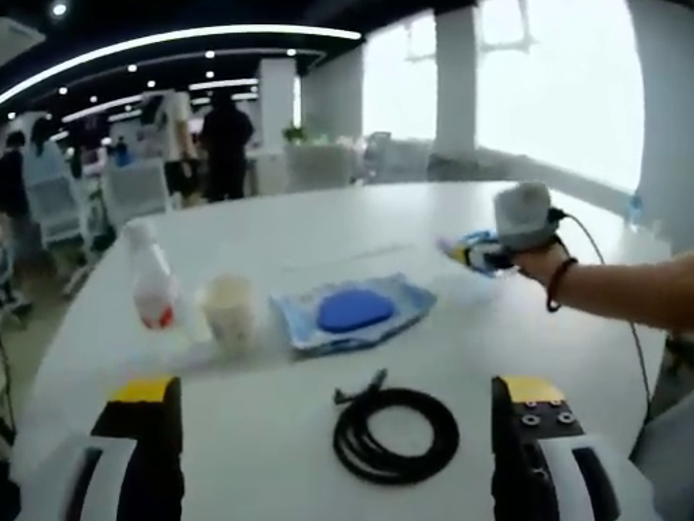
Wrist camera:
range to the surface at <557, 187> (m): 1.84
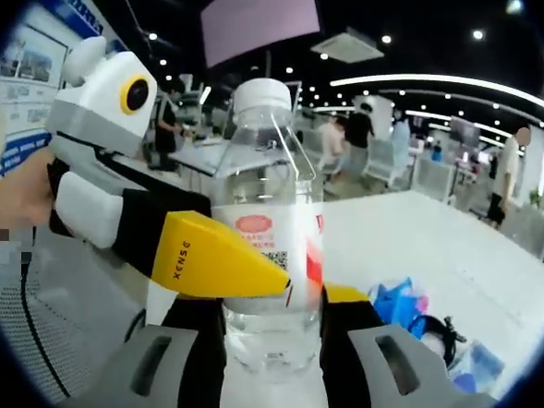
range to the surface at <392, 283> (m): 0.28
